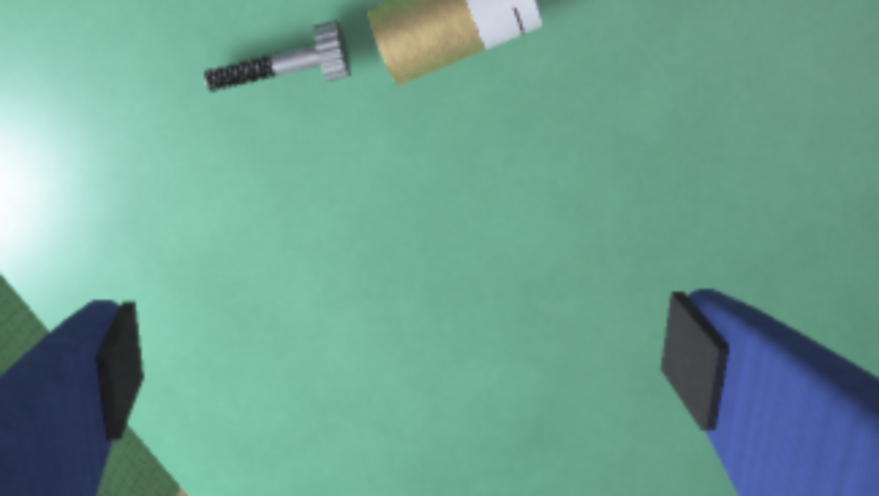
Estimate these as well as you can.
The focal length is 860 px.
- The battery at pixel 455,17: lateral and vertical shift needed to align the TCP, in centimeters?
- 3.6cm right, 1.6cm up
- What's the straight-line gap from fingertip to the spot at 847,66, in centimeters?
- 30.4cm
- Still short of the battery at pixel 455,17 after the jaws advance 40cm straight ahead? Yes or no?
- no
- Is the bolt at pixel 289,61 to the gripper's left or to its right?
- left
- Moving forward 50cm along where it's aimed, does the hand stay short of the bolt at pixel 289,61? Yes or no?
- no
